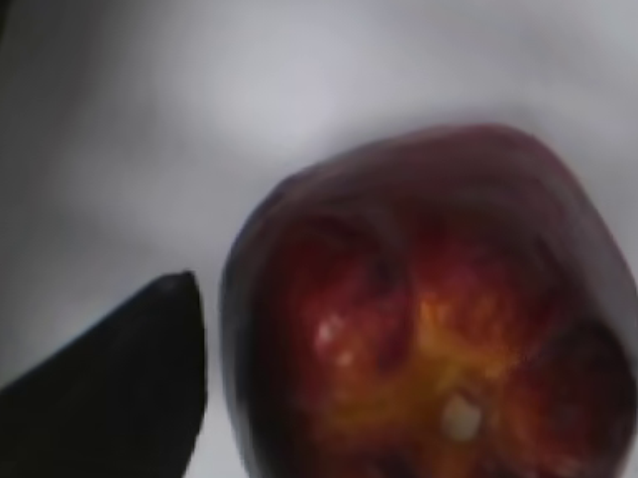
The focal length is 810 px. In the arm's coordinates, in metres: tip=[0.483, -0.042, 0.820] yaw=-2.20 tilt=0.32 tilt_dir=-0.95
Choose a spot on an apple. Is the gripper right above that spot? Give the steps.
Apple: pixel (432, 327)
Where the gripper would land: (445, 340)
Error right in the picture ≈ -0.004 m
Error up in the picture ≈ 0.008 m
Picture right, in the arm's axes = (cos(yaw), sin(yaw)) = (cos(-2.20), sin(-2.20)) = (-0.589, -0.808)
Picture up, in the arm's axes = (-sin(yaw), cos(yaw)) = (0.808, -0.589)
Move = error right × picture right + error up × picture up = -0.004 × (-0.589, -0.808) + 0.008 × (0.808, -0.589) = (0.009, -0.001) m
New position = tip + move = (0.483, -0.042) + (0.009, -0.001) = (0.492, -0.043) m
Length of the move = √(0.009² + (-0.001)²) = 0.009 m
Lined up (within 0.02 m)? 0.009 < 0.02, so yes
